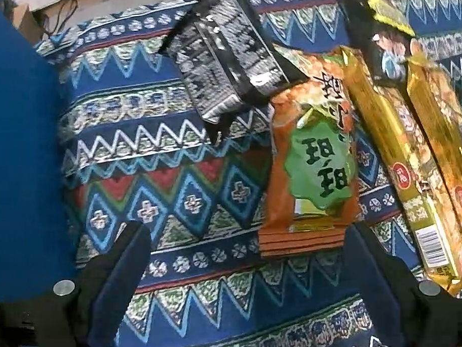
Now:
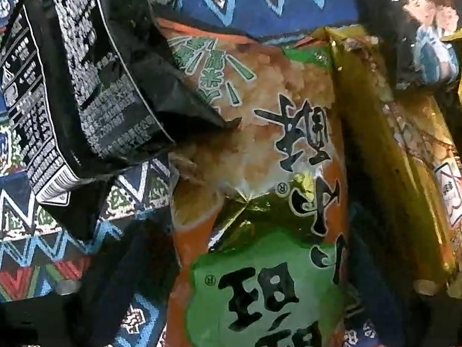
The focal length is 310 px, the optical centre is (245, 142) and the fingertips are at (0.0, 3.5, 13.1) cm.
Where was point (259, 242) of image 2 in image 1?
[317, 126]
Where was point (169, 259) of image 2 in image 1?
[265, 156]
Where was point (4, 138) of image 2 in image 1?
[160, 95]
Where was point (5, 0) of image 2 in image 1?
[151, 18]
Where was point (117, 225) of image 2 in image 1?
[236, 141]
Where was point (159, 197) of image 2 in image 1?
[259, 127]
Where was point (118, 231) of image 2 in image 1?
[236, 144]
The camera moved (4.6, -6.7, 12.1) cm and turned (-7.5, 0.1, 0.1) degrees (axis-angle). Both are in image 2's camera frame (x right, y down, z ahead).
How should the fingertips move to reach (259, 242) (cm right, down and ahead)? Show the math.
Same point in image 1: (317, 126)
Lens distortion: small
Without the rotation = (317, 126) rotated by (7.5, -0.1, -0.1) degrees = (317, 85)
Disparity in y = 85 − 242 = -157 px
Pixels from centre = 85 − 142 = -57 px
Depth = (focal length × move down − pixels from centre × move ahead) / disparity = (310 × (-6.7) − (-57) × 12.1) / (-157) = (-2077 − (-689.7)) / (-157) = -1387.3 / (-157) = 8.8 cm
Right of the camera = (x − centre x) × depth / focal length = (259 − 245) × 8.8 / 310 = 0.4 cm
Down from the camera = (y − centre y) × depth / focal length = (242 − 142) × 8.8 / 310 = 2.8 cm
Offset = (right, down, depth) − fingertips = (0.4, 2.8, 8.8) − (0.0, 3.5, 13.1) = (0.4, -0.7, -4.3) cm
Between the fingers? maybe
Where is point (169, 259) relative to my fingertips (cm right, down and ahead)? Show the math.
Same point in image 1: (265, 156)
Lens distortion: noticeable, but triangulation still works here
Without the rotation = (265, 156) rotated by (7.5, -0.1, -0.1) degrees = (264, 115)
Disparity in y = 115 − 259 = -144 px
Pixels from centre = 115 − 142 = -27 px
Depth = (focal length × move down − pixels from centre × move ahead) / disparity = (310 × (-6.7) − (-27) × 12.1) / (-144) = (-2077 − (-326.7)) / (-144) = -1750.3 / (-144) = 12.2 cm
Right of the camera ≈ -3.2 cm
Down from the camera ≈ 5.0 cm
Offset = (right, down, depth) − fingertips = (-3.2, 5.0, 12.2) − (0.0, 3.5, 13.1) = (-3.2, 1.5, -0.9) cm
Between the fingers? maybe
